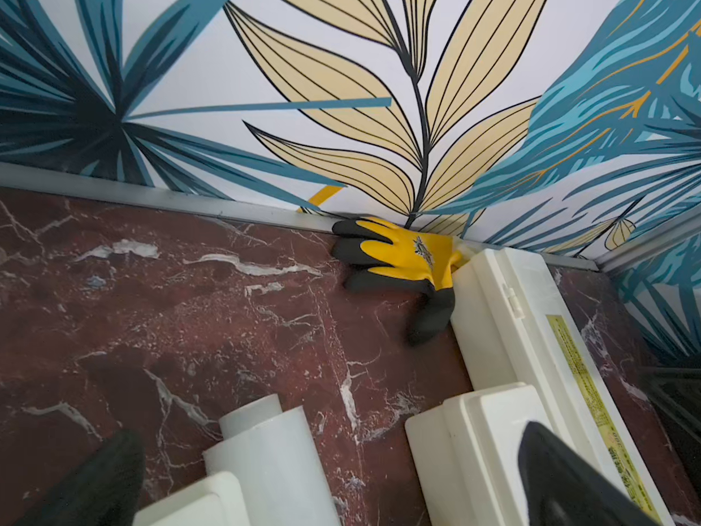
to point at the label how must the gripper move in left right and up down right by 25.4 centimeters, then down by 23.0 centimeters
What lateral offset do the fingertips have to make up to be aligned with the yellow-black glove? right by 8.5 centimeters
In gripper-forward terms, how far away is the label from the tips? 14.8 centimeters
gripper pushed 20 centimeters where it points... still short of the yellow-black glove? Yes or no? yes
